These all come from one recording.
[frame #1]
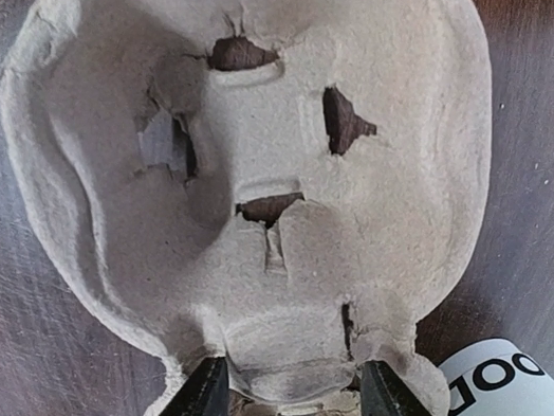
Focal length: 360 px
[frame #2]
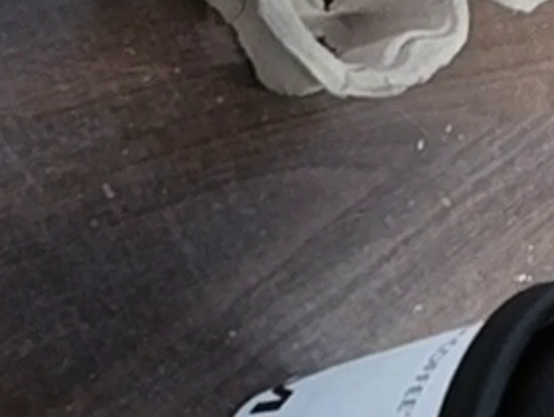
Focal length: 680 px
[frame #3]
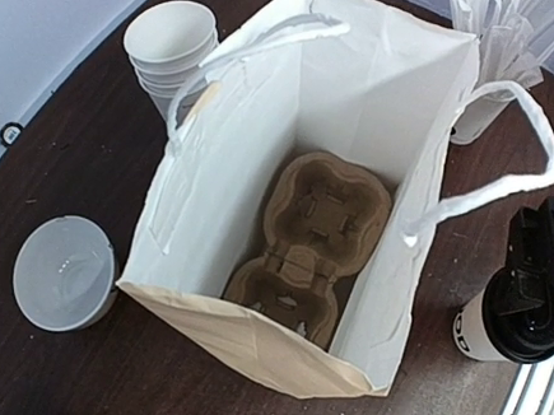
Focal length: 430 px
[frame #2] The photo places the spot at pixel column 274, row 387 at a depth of 0.202 m.
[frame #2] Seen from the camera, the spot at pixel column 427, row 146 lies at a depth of 0.272 m.
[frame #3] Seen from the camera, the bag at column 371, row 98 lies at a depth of 0.307 m.
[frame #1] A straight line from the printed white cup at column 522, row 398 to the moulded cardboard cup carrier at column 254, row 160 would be 0.140 m long.
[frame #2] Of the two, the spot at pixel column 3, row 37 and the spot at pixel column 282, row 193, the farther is the spot at pixel column 282, row 193.
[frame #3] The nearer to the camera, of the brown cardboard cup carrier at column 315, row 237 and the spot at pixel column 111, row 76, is the brown cardboard cup carrier at column 315, row 237.
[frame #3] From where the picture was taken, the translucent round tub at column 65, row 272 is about 0.423 m away.
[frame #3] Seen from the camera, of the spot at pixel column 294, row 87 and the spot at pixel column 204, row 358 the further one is the spot at pixel column 204, row 358.
